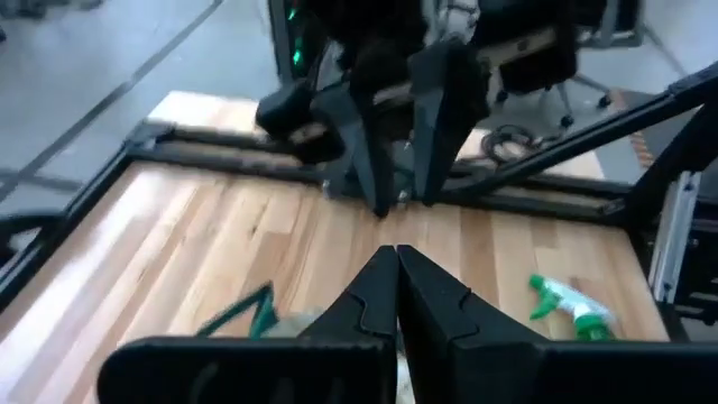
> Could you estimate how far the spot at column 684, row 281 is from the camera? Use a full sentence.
In camera coordinates, the spot at column 684, row 281 has a depth of 52.9 centimetres.
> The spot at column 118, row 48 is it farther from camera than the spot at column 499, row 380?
Yes
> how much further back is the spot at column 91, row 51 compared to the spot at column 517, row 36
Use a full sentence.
The depth offset of the spot at column 91, row 51 relative to the spot at column 517, row 36 is 209.6 centimetres.
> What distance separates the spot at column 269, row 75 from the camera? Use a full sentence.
In this image, the depth of the spot at column 269, row 75 is roughly 217.6 centimetres.
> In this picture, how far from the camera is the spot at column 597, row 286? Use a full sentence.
The z-distance from the camera to the spot at column 597, row 286 is 44.0 centimetres.
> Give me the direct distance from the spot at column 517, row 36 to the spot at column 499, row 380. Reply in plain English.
Straight-line distance, the spot at column 517, row 36 to the spot at column 499, row 380: 19.4 centimetres.
